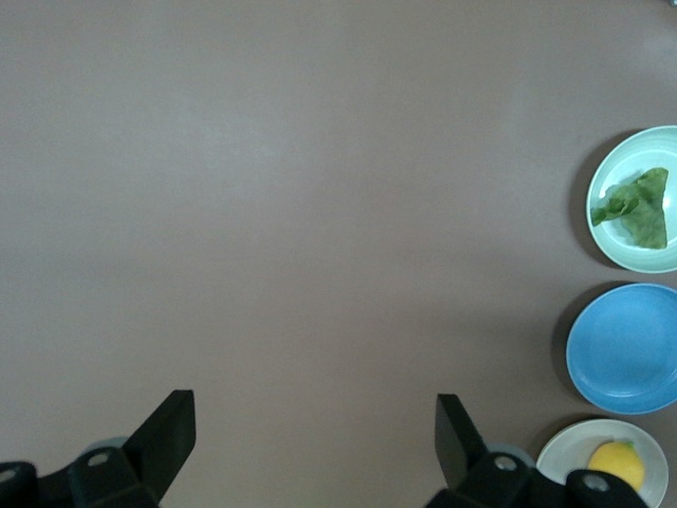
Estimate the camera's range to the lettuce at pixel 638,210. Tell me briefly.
Close to 55.2 centimeters.

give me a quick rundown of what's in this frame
Black gripper fingers over a plain greyish surface, with three round dishes along the right side: a mint one holding a leafy green, an empty blue one, and a white one holding a yellow lemon-like item.

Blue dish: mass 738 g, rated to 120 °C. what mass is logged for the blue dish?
738 g

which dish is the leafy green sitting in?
the mint-green one

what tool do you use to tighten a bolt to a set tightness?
a torque wrench

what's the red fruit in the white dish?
It's not red, the fruit in the white dish is yellow.

